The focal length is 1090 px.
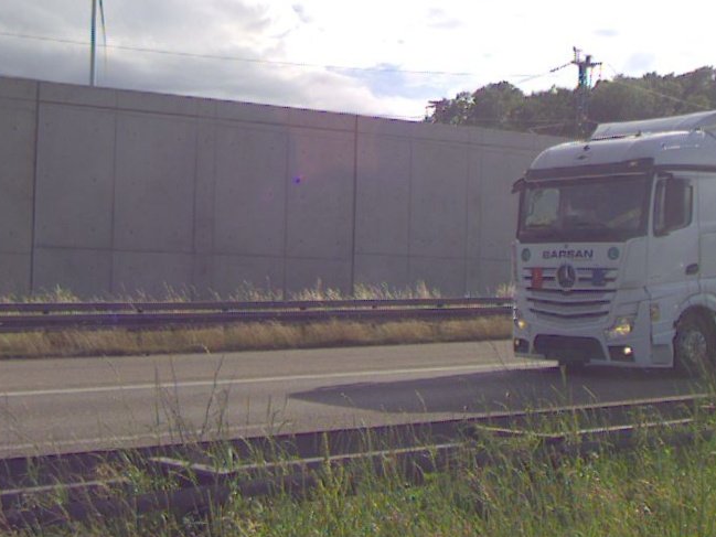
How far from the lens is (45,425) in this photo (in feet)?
31.7

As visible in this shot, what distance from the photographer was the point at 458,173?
3471 cm

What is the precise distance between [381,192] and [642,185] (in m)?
13.2

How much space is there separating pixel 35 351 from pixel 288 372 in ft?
17.8

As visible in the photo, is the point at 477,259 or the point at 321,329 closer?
the point at 321,329

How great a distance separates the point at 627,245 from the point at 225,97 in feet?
45.6

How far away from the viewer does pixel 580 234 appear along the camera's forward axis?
1889cm

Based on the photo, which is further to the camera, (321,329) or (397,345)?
(321,329)

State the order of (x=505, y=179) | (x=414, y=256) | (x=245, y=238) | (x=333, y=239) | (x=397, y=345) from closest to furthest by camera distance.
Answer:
1. (x=397, y=345)
2. (x=245, y=238)
3. (x=333, y=239)
4. (x=414, y=256)
5. (x=505, y=179)

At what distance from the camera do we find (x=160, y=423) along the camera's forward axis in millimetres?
9966

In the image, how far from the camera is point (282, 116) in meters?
30.1

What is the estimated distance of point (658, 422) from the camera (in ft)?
18.8

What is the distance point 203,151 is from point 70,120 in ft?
12.9

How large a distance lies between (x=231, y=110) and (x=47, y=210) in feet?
19.7

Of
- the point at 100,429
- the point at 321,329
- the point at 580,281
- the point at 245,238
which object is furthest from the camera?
the point at 245,238

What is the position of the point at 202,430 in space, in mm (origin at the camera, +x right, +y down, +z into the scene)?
(-1410, 1399, 9666)

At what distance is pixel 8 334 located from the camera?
19.0m

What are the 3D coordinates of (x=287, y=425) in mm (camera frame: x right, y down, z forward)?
(-676, 1401, 10165)

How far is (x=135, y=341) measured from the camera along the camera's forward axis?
784 inches

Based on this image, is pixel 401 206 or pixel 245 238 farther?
pixel 401 206

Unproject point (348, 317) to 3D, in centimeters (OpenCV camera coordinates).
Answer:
(-28, 101, 2382)

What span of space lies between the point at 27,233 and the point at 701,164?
49.9 ft

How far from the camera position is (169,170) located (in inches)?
1092
